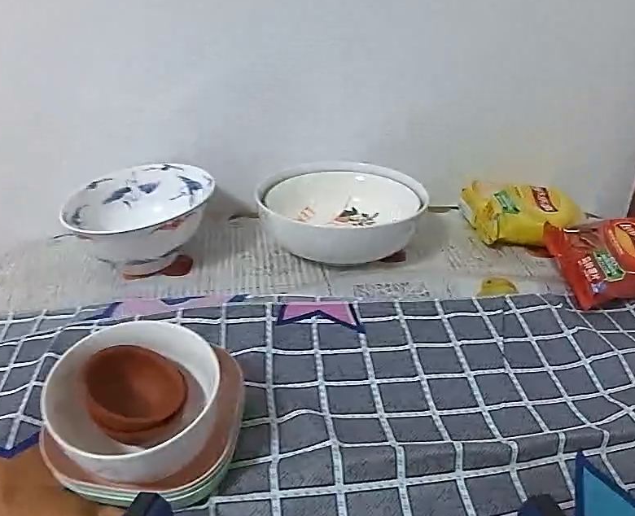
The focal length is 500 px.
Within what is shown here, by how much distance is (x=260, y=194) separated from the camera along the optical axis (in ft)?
1.901

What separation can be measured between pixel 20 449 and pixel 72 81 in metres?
0.452

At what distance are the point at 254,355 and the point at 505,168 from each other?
1.590 ft

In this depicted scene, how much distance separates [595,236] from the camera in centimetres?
51.7

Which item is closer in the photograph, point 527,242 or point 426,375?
point 426,375

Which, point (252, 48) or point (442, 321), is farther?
point (252, 48)

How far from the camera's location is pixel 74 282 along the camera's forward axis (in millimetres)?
534

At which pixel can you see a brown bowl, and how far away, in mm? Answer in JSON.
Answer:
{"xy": [134, 394], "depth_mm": 326}

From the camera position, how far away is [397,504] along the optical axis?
0.296 m

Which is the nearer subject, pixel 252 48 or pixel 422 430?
pixel 422 430

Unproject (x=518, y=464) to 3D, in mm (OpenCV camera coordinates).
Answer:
(147, 145, 320)

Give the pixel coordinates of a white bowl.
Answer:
(131, 445)

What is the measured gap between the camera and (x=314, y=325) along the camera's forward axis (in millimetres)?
458

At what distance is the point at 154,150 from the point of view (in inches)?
24.41

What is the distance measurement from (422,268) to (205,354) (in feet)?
0.999

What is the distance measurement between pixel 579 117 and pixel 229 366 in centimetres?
63.0

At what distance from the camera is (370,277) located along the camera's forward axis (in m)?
0.524

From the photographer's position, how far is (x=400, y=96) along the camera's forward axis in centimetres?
63.3

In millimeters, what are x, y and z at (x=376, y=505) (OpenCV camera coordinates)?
(38, 160, 295)
